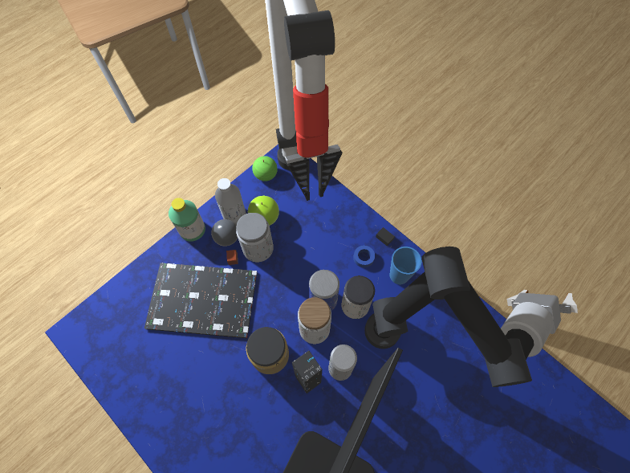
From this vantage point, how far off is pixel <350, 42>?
About 2.33 meters
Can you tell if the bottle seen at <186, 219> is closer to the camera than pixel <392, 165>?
Yes
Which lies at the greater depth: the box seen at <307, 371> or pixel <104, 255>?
Pixel <104, 255>
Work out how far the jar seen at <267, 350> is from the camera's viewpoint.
About 0.94 meters
